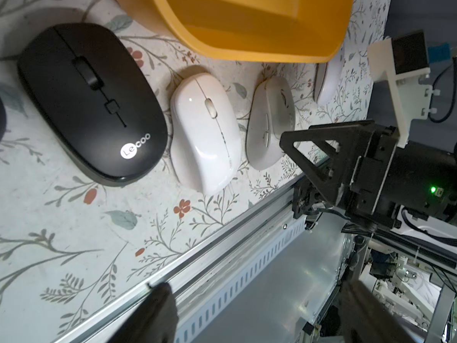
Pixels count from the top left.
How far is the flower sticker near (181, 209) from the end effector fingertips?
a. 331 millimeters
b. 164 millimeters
b
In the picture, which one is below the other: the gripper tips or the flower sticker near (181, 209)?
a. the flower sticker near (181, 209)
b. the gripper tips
b
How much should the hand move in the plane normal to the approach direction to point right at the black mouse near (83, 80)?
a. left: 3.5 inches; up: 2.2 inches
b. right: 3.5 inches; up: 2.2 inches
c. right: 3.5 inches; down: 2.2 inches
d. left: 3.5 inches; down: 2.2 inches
a
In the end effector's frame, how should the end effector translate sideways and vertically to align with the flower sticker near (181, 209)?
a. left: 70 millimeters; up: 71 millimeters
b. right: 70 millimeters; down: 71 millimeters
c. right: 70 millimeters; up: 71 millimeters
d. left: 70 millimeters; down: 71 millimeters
d
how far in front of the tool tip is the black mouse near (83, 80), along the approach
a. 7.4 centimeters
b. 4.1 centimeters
a
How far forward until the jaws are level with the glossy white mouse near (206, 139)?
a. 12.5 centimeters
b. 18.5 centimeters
a
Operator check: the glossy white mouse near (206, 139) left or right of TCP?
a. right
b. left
b
